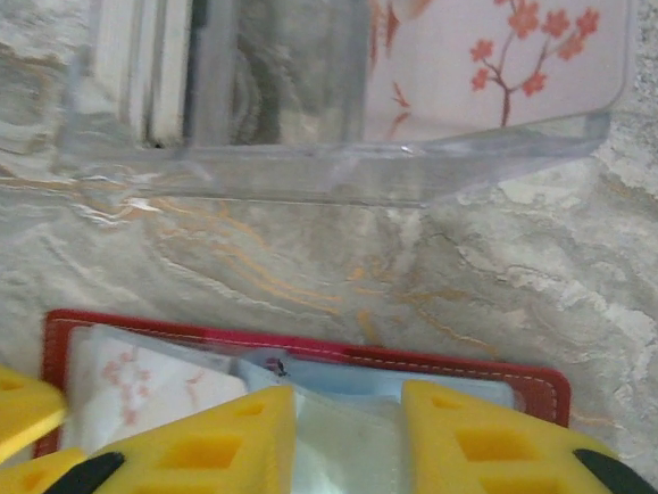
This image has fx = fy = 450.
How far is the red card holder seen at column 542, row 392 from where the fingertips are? Something like 5.5 centimetres.
